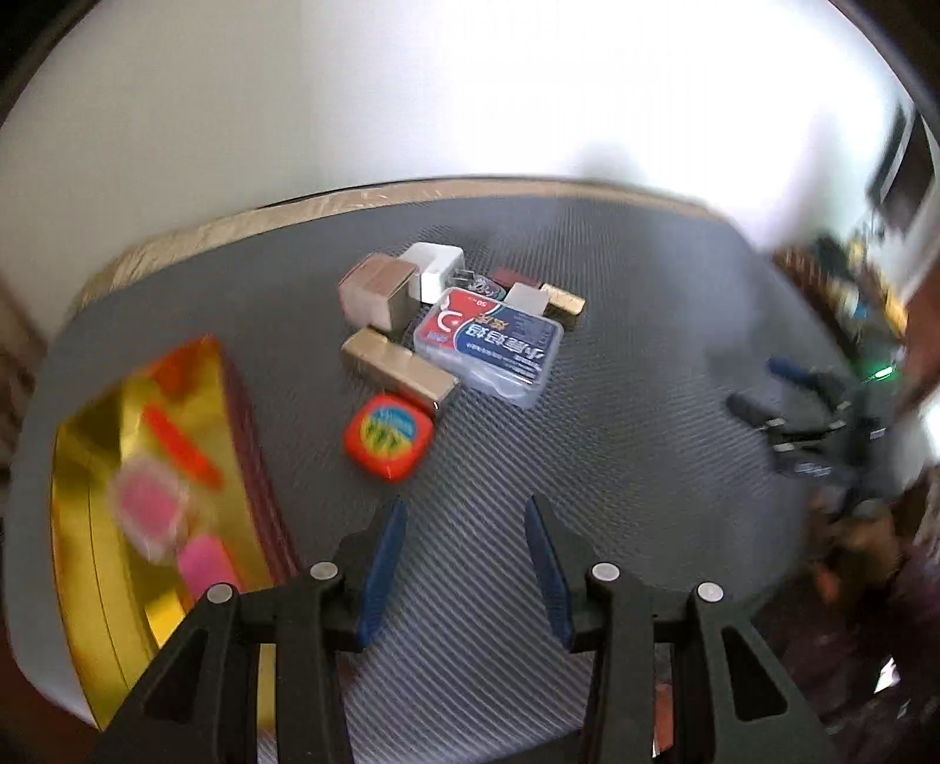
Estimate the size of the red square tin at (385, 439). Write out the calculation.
Real size ~ 4.9 cm
Edge pixels: (366, 470), (409, 402)
Size in the image = sqrt((409 - 366)**2 + (470 - 402)**2) = 80 px
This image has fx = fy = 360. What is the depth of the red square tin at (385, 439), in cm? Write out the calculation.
Depth = focal length * real size / size in the image = 360 * 4.9 / 80 = 22.1 cm
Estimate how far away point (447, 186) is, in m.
0.413
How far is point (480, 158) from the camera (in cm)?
44.8
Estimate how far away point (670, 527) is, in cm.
20.6
